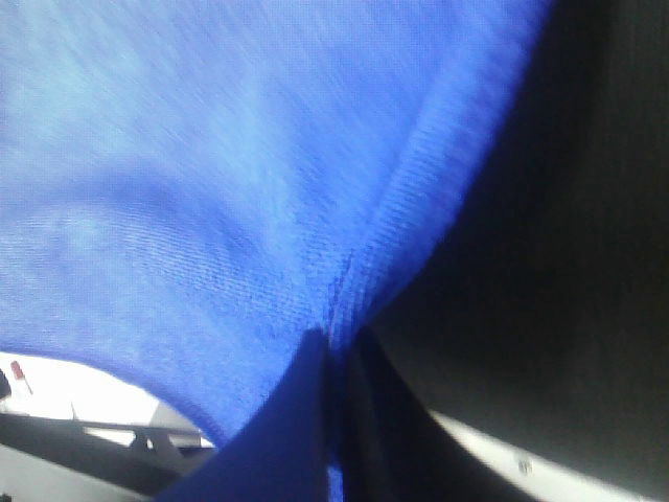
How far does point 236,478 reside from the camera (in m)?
0.064

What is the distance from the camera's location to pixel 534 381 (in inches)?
5.32

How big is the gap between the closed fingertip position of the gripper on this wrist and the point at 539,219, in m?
0.059

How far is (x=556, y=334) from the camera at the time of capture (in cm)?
12.8

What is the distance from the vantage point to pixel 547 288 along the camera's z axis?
0.126 m

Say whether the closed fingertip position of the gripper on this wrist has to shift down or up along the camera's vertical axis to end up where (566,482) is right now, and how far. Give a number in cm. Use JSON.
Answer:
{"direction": "down", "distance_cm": 3.4}

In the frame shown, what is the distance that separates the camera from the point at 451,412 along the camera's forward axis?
15.1cm

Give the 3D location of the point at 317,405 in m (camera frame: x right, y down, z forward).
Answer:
(-0.003, 0.028, 0.084)

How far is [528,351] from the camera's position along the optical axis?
5.25 inches

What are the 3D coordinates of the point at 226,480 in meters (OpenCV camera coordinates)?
(-0.013, 0.030, 0.064)

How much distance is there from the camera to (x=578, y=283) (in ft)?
0.400

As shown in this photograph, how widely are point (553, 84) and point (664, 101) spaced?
21 mm

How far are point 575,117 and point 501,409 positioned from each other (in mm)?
79

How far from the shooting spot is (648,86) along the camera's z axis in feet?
0.339

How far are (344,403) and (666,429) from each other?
0.254 feet

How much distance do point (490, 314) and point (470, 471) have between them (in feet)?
0.240

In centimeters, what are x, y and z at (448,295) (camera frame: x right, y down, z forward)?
(3.0, 1.7, 14.0)

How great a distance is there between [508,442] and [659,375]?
44mm

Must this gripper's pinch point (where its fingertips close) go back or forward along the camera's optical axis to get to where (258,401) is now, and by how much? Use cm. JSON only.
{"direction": "forward", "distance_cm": 3.7}

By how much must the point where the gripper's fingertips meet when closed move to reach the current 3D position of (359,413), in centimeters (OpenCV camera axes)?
(0.4, -0.2, -3.6)

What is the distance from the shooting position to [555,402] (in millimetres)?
132
